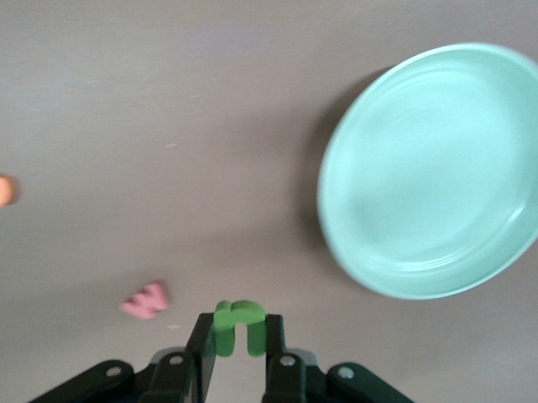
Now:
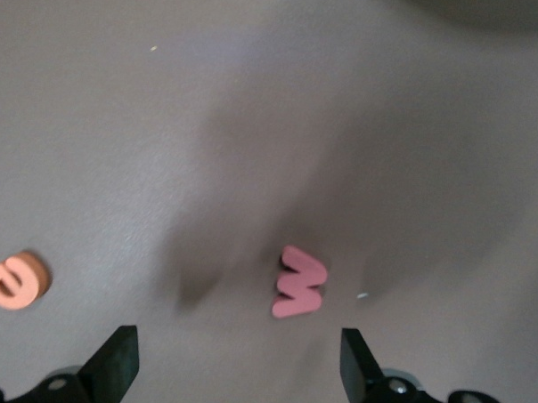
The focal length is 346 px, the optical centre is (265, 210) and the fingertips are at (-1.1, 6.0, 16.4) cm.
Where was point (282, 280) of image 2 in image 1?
[136, 295]
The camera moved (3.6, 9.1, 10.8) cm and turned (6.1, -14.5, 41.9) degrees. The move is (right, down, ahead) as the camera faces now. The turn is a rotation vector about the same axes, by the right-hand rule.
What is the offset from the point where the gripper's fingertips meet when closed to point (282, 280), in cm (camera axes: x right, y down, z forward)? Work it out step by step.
In image 1: (136, 295)
Lens distortion: small
Corrected for the turn = (136, 295) rotated by (-6.1, 14.5, -41.9) degrees = (320, 364)
Parallax in y = 364 - 280 = 84 px
Pixels from centre = 364 - 210 = 154 px
Depth = (focal length · move down - pixels from centre · move ahead) / parallax = (346 · 9.1 - 154 · 10.8) / 84 = (3148.6 - 1663.2) / 84 = 1485.4 / 84 = 17.7 cm
Right of the camera = (x - centre x) · depth / focal length = (282 - 265) · 17.7 / 346 = 0.9 cm
Down from the camera = (y - centre y) · depth / focal length = (280 - 210) · 17.7 / 346 = 3.6 cm
Offset = (right, down, depth) - fingertips = (0.9, 3.6, 17.7) - (-1.1, 6.0, 16.4) = (2.0, -2.4, 1.3) cm
Would the fingertips close on that exact spot? no
